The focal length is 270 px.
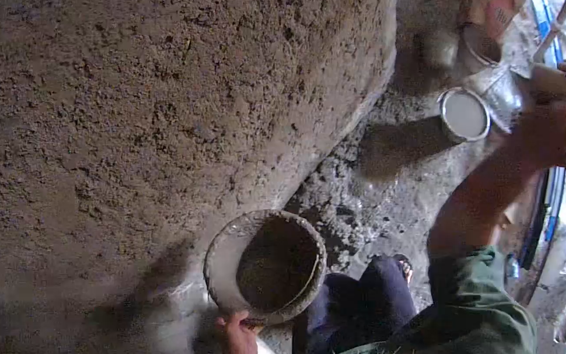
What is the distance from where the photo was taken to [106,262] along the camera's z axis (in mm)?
521

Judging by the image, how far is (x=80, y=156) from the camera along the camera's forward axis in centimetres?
31.2

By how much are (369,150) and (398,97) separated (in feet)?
1.058

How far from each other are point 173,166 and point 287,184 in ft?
2.016

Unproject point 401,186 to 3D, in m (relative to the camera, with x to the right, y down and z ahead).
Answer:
(0.561, 0.047, 1.182)

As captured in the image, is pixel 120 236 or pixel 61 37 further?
pixel 120 236

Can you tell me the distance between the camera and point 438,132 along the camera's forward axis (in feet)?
3.853

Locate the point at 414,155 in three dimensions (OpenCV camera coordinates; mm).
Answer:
(644, -97, 1197)

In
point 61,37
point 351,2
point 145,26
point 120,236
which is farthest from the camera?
point 351,2

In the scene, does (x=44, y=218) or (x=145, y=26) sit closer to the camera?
(x=145, y=26)

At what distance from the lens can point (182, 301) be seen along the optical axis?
3.287 feet

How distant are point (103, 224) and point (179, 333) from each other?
0.663 meters

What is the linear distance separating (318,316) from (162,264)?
19.09 inches

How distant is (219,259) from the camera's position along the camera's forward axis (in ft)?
1.894

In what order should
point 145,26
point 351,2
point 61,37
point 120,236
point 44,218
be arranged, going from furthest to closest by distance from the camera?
point 351,2
point 120,236
point 44,218
point 145,26
point 61,37

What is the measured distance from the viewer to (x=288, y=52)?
525 mm

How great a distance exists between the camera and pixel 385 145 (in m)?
1.226

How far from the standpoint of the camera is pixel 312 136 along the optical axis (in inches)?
36.38

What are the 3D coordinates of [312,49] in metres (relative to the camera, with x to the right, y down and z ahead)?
(0.076, -0.295, 0.580)

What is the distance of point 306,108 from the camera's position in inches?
29.86

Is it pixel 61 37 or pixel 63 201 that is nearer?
pixel 61 37

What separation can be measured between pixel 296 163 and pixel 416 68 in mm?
841

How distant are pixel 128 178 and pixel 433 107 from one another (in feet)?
4.346
